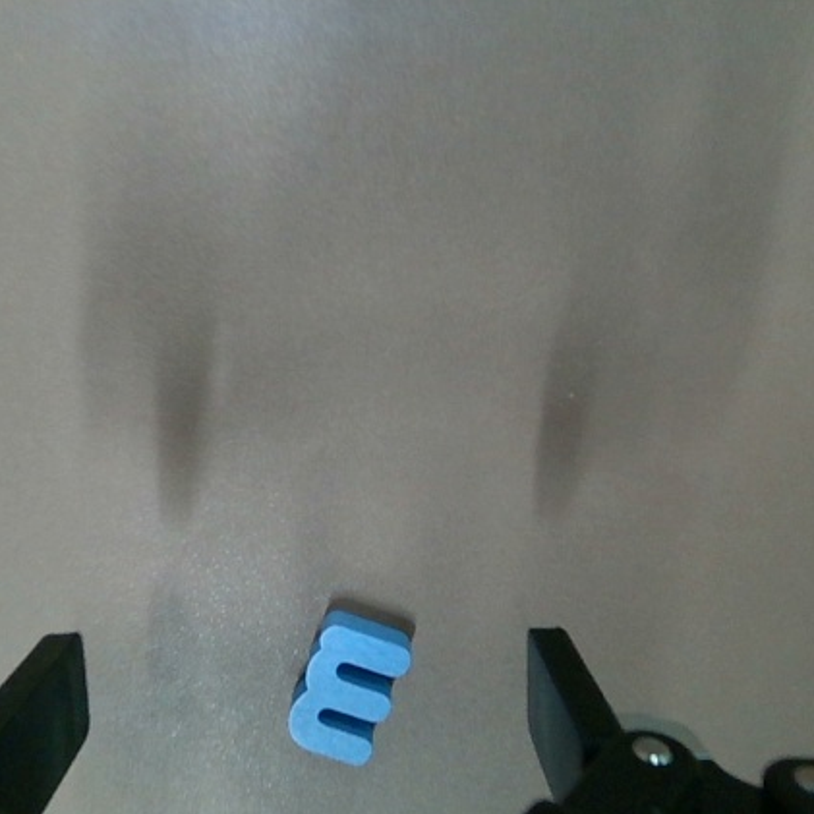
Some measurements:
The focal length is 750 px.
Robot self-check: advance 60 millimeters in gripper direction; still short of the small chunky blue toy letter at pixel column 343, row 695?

No

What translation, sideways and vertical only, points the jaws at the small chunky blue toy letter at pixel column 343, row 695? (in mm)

7 millimeters to the right and 26 millimeters down

